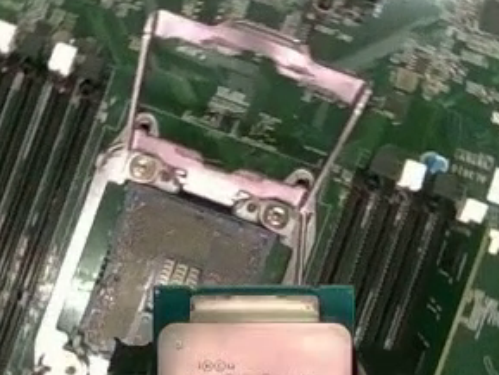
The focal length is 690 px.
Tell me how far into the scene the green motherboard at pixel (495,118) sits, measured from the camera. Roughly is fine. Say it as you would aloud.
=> two hundred thirty-three millimetres
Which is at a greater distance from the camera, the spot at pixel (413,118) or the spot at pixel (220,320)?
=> the spot at pixel (413,118)
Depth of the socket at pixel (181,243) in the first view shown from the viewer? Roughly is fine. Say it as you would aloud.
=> two hundred twenty-eight millimetres
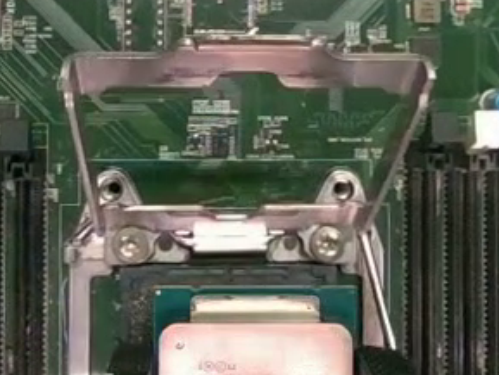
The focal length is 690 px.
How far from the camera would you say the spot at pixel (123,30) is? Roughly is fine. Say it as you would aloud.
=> one hundred sixty-four millimetres
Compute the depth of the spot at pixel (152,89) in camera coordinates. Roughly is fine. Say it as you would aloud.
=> one hundred sixty-five millimetres
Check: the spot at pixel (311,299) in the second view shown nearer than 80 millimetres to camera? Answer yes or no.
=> no
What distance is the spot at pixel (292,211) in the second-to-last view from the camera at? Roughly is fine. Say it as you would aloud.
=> two hundred twenty-six millimetres
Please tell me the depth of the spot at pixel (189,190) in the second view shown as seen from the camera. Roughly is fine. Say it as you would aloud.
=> one hundred sixty-eight millimetres
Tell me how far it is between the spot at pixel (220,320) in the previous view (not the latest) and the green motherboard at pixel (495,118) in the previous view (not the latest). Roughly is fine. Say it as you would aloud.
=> one hundred twenty-seven millimetres
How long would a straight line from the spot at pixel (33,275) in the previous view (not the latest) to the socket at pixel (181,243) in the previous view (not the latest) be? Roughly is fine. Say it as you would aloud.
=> fifty-two millimetres
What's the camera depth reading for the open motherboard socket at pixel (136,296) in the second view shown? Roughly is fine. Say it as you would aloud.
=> one hundred sixty-one millimetres
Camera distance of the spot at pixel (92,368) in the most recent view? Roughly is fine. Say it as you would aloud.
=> one hundred sixty-eight millimetres
